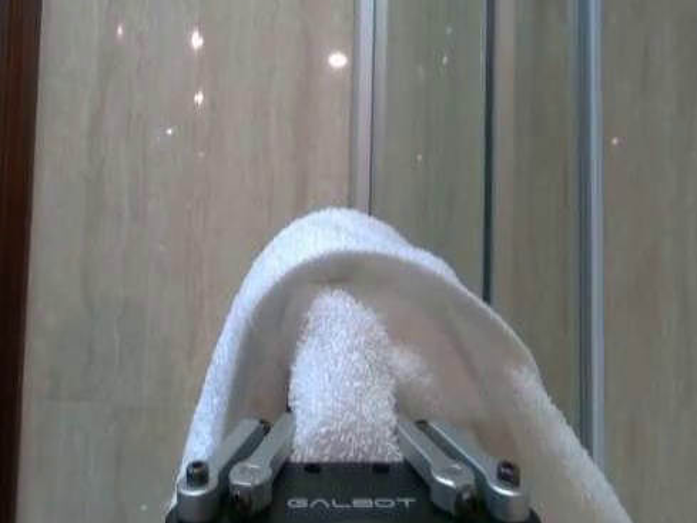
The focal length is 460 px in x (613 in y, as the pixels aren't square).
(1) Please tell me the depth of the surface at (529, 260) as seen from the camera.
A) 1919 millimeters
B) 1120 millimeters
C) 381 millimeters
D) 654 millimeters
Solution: C
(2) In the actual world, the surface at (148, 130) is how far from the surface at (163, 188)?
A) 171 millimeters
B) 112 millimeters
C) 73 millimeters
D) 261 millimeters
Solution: C
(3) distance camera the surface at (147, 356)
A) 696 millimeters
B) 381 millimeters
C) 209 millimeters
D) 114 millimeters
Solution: A
